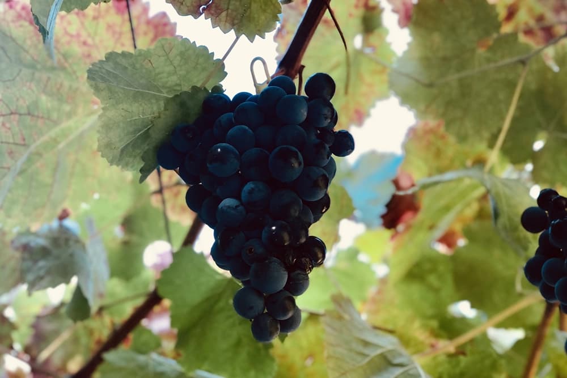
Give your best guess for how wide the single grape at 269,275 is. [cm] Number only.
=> 1.6
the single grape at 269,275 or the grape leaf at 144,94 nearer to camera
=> single grape
